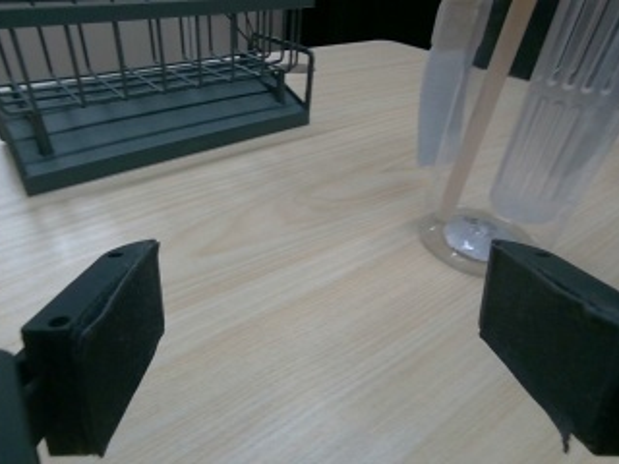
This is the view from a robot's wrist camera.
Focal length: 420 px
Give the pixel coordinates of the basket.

column 140, row 87

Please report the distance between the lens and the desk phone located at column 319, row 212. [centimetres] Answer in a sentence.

I'd need a view that shows the desk phone, and this one doesn't.

